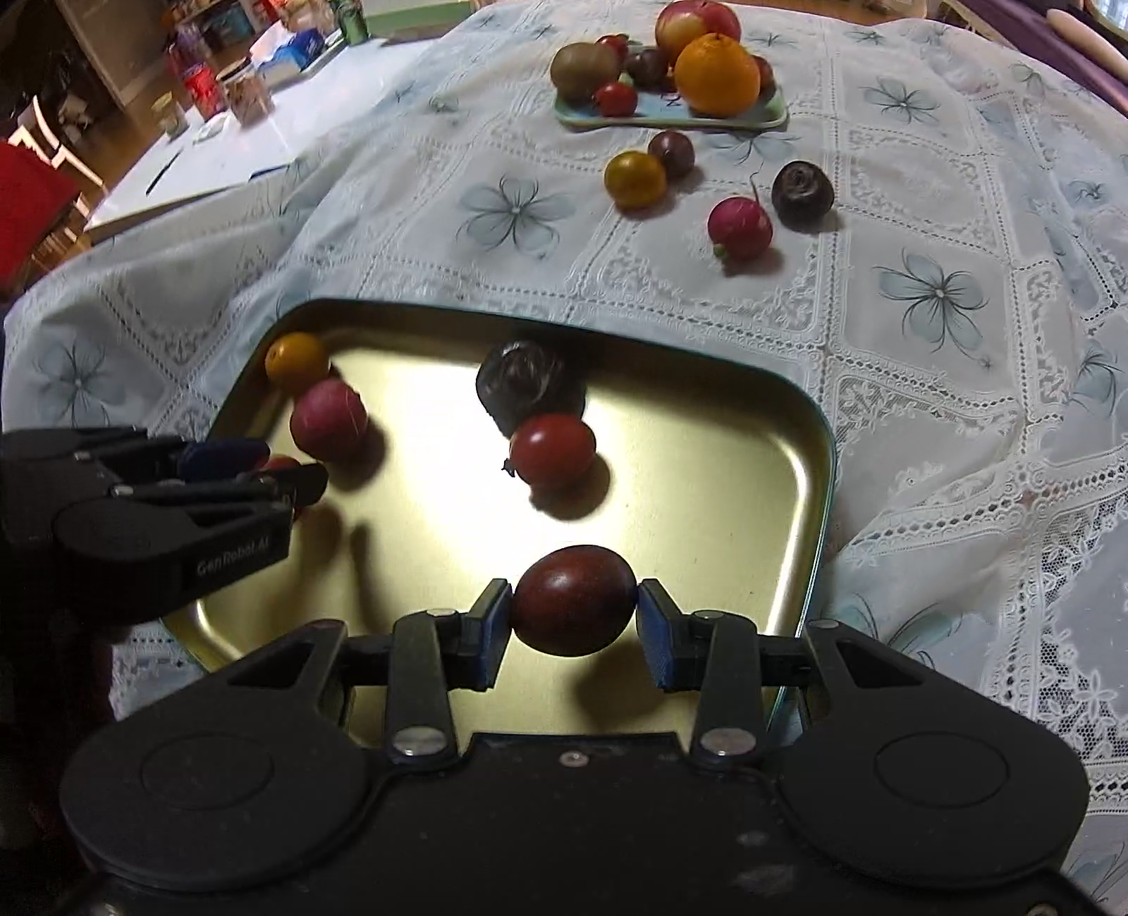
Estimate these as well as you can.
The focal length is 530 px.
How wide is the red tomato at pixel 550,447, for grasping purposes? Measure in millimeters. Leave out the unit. 33
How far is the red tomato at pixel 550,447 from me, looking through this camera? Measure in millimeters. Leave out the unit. 216
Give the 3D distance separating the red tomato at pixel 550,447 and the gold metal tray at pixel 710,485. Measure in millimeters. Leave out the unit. 72
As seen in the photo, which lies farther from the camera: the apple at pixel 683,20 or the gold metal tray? apple
